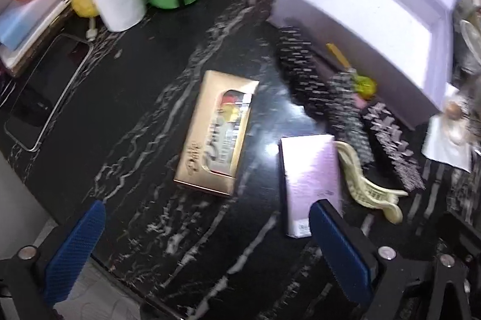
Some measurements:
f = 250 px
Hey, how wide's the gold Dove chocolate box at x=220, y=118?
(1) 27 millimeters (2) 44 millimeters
(2) 44 millimeters
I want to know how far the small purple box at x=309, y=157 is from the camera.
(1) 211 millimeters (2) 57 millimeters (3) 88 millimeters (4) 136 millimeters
(1) 211 millimeters
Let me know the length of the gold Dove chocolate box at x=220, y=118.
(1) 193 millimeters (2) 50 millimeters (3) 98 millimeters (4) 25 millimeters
(3) 98 millimeters
